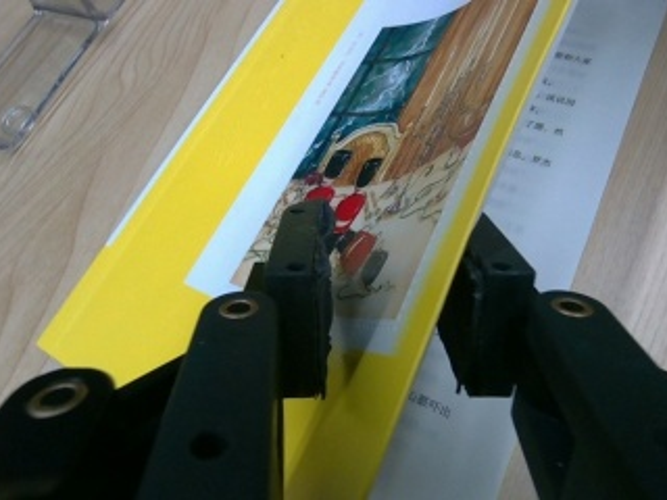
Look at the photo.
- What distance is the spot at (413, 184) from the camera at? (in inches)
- Approx. 4.0 inches
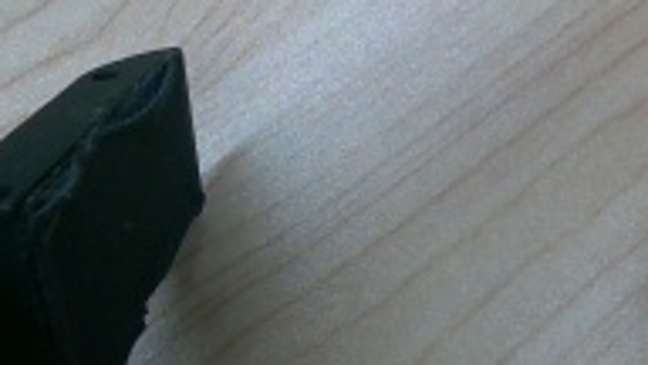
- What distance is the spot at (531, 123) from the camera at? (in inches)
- Approx. 4.0 inches
